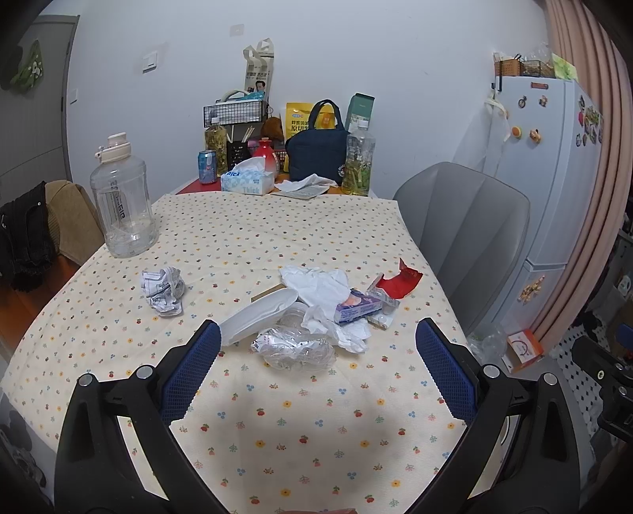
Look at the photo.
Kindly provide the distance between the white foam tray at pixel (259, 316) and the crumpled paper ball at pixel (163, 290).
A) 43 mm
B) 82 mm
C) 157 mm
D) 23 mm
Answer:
C) 157 mm
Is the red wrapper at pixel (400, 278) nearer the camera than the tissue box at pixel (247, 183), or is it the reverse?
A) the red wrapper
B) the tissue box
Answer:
A) the red wrapper
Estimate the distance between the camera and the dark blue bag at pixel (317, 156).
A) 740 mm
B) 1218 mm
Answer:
A) 740 mm
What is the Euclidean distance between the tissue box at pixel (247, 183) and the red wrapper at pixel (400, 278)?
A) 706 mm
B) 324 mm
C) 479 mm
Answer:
C) 479 mm
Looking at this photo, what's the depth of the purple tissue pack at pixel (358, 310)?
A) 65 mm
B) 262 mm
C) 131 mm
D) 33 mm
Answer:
B) 262 mm
